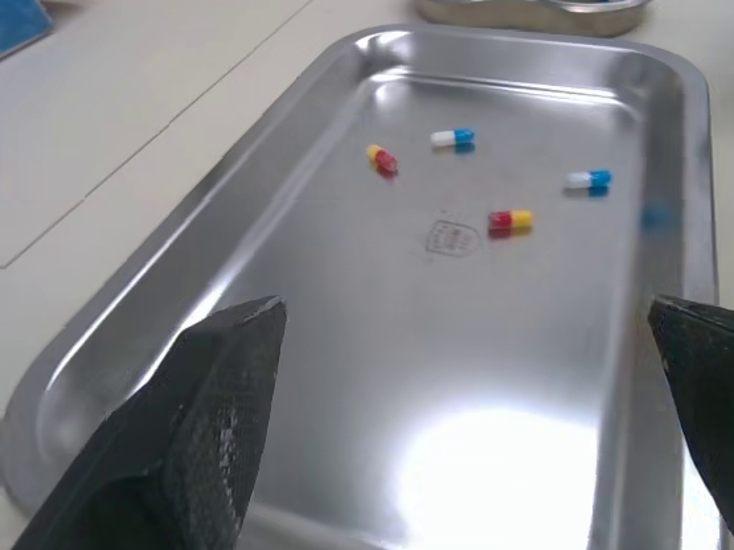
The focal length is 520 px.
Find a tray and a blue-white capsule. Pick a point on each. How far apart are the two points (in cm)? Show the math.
Tray: pixel (474, 425), depth ≈ 17.4 cm
Blue-white capsule: pixel (591, 180), depth ≈ 24.7 cm
Gap across the image ≈ 11.3 cm
Depth gap = 24.7 - 17.4 = 7.3 cm
Total distance = √(gap across the image² + depth gap²) = √(11.3² + 7.3²) = 13.5 cm
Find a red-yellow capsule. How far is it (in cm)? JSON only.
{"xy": [380, 157], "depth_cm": 26.9}
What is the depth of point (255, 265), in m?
0.229
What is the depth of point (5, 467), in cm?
15.0
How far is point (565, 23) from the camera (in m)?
0.335
